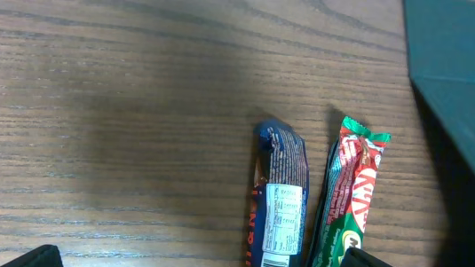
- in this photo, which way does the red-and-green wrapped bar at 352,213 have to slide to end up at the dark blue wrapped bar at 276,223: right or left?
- left
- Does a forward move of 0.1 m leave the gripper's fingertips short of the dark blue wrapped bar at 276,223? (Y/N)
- N
